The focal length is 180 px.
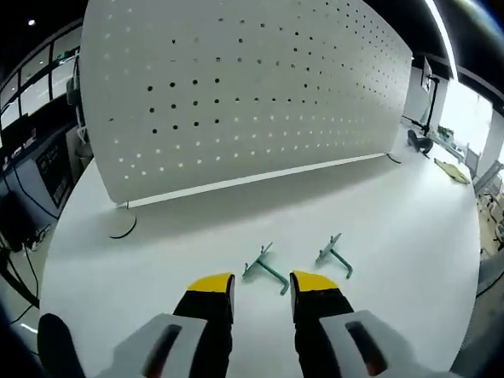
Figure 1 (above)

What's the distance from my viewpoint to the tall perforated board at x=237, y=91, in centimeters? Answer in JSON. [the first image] {"estimate_cm": 19.6}
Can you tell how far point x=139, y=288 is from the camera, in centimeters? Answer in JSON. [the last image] {"estimate_cm": 13.1}
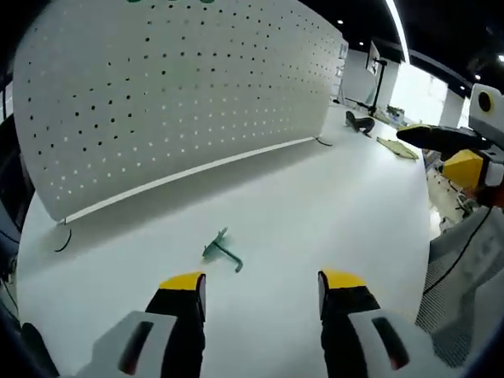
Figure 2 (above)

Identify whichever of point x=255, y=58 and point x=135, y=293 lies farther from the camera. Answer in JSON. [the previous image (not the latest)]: {"estimate": "point x=255, y=58"}
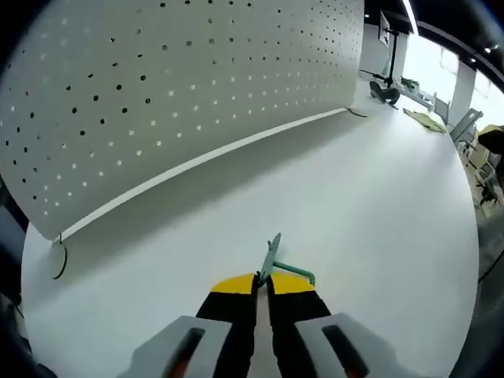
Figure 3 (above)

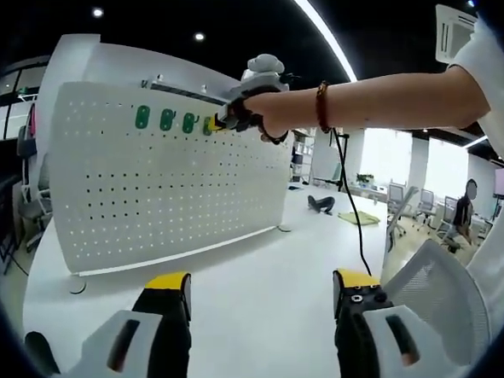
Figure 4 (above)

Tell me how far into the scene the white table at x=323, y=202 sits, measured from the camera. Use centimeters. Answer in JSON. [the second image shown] {"estimate_cm": 28.9}
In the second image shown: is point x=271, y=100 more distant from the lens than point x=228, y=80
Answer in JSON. {"estimate": true}
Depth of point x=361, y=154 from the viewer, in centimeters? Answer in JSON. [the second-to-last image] {"estimate_cm": 25.1}
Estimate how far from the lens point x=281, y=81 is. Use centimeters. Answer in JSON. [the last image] {"estimate_cm": 25.7}
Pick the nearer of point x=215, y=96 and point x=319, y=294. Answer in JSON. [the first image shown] {"estimate": "point x=319, y=294"}
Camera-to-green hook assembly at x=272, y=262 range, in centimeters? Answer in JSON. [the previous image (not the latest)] {"estimate_cm": 12.4}
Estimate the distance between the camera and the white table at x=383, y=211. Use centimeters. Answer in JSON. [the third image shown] {"estimate_cm": 16.5}
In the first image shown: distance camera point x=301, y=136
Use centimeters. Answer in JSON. {"estimate_cm": 27.7}
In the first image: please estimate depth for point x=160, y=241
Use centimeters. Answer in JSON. {"estimate_cm": 18.2}
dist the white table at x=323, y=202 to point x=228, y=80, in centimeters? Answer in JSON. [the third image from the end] {"estimate_cm": 25.8}
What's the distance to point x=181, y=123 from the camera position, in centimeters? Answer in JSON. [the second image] {"estimate_cm": 24.9}
